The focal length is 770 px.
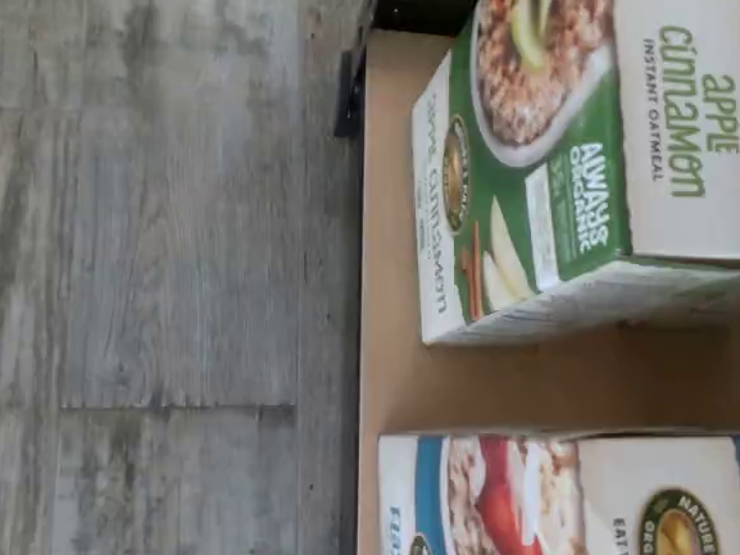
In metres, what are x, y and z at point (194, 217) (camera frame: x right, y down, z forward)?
(-0.107, -0.037, 0.472)

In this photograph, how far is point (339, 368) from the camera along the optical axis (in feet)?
1.525

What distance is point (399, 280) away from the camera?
1.307ft

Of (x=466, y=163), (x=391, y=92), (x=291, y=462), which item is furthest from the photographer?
(x=291, y=462)

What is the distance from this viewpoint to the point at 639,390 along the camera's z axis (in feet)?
1.321

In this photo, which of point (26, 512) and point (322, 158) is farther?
point (322, 158)

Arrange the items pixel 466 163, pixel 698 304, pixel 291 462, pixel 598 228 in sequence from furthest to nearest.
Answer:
1. pixel 291 462
2. pixel 698 304
3. pixel 466 163
4. pixel 598 228

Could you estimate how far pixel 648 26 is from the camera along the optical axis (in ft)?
0.696

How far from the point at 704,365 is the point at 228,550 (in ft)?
0.914

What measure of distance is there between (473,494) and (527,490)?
0.042 metres

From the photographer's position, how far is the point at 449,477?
265mm

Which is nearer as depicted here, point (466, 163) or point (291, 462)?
point (466, 163)

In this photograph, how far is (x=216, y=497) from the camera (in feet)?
1.438

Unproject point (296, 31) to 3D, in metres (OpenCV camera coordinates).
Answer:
(-0.048, -0.160, 0.509)

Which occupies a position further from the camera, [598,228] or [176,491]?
[176,491]

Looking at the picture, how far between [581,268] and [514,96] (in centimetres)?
7.4

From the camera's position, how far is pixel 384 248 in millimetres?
401

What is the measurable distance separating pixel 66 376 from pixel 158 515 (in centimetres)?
9.5

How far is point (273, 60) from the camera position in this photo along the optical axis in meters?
0.502

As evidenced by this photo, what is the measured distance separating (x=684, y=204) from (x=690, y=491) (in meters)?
0.073

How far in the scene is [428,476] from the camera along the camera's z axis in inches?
11.20

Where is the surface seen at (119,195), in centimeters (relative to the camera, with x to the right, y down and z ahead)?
(-15.1, -4.9, 46.8)

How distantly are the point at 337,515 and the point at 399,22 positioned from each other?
0.278m
